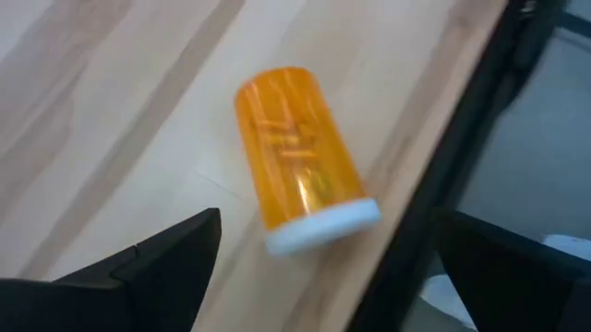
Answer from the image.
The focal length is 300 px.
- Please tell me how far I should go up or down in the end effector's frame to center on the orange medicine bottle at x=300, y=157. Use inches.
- The gripper should go 0.9 in up.
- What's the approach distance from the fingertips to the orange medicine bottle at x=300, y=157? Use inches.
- About 0.2 in, forward only.
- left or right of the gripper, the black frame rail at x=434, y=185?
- Right for the black frame rail at x=434, y=185.
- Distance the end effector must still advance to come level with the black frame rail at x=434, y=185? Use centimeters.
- 3.8 cm forward.
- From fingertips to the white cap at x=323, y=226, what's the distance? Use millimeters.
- 12 mm away.
